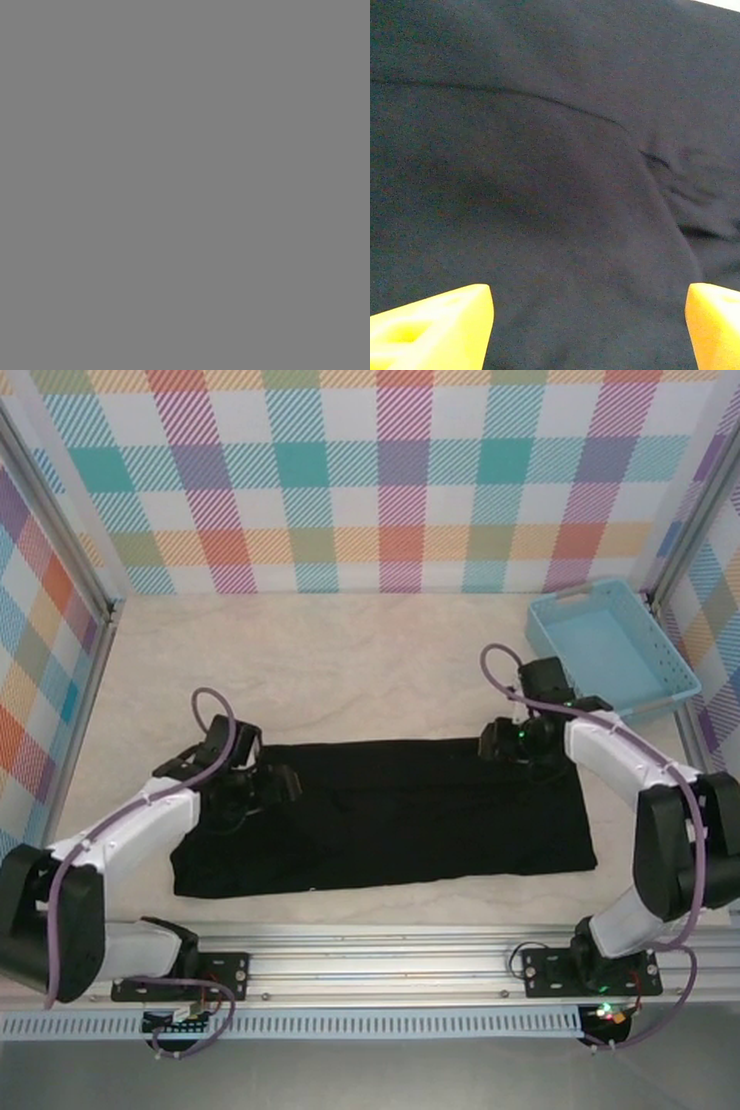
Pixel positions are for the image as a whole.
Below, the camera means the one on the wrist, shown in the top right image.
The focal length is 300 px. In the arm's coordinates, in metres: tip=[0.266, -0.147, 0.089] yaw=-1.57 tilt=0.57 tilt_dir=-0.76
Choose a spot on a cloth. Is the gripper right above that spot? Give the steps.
Cloth: pixel (576, 154)
Spot straight below the gripper: (533, 249)
Error right in the image ≈ 0.023 m
Error up in the image ≈ 0.049 m
Image right, in the arm's axes = (cos(yaw), sin(yaw)) = (cos(-1.57), sin(-1.57)) = (0.001, -1.000)
Image up, in the arm's axes = (-sin(yaw), cos(yaw)) = (1.000, 0.001)
Move = error right · image right + error up · image up = 0.023 · (0.001, -1.000) + 0.049 · (1.000, 0.001) = (0.049, -0.023) m
New position = tip + move = (0.266, -0.147) + (0.049, -0.023) = (0.315, -0.170) m
Distance to move = √(0.049² + (-0.023)²) = 0.054 m
Lined up (within 0.02 m)? 0.054 ≥ 0.02, so no
